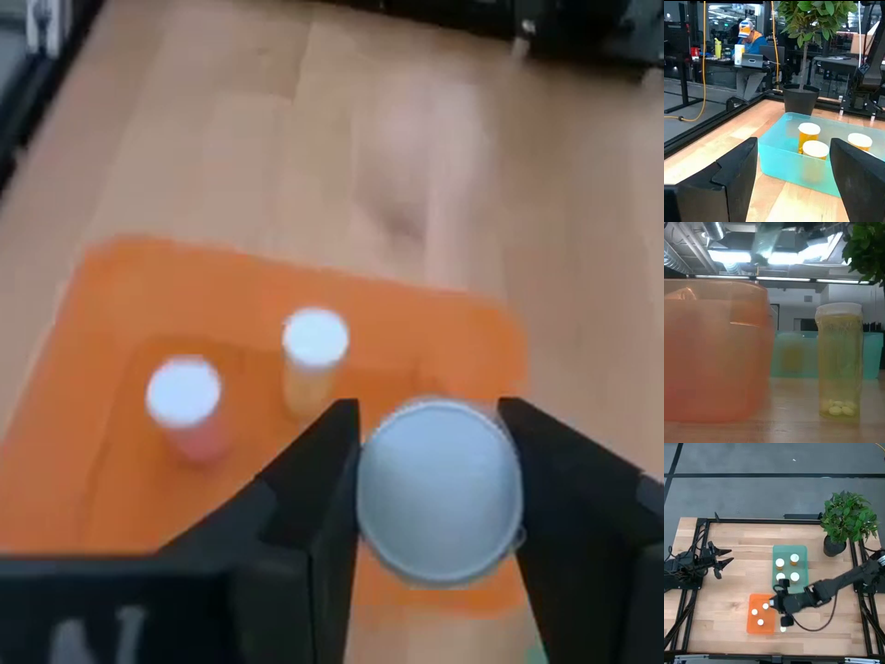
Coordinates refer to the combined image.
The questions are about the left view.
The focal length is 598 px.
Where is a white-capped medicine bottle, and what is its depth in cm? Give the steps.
Pixel: (436, 489)
Edge pixels: (440, 399), (440, 589)
Apparent span = 589 − 399 = 190 px
True span ≈ 2.7 cm
Distance = focal length × true span / apparent span = 598 × 2.7 / 190 = 8.5 cm
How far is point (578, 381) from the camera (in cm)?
33.0
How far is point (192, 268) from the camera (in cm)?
26.1
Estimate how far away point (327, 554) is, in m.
0.068
